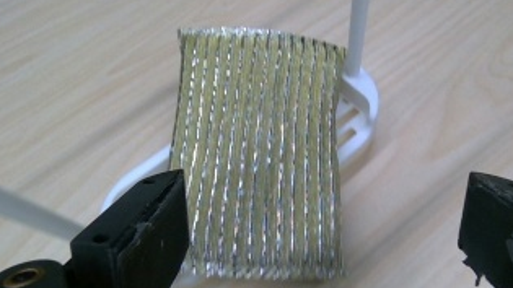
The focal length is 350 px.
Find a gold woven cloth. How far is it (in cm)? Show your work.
Pixel: (263, 150)
Edges: (255, 277), (259, 30)
Size in the image = sqrt((259 - 255)**2 + (277 - 30)**2) = 247 px
Physical size ~ 12.1 cm
Distance = focal length * physical size / size in the image = 350 * 12.1 / 247 = 17.1 cm
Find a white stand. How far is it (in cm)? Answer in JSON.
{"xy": [359, 100], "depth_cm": 19.7}
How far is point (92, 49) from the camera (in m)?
0.256
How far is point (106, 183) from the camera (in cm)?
21.3
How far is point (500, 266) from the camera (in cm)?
8.2
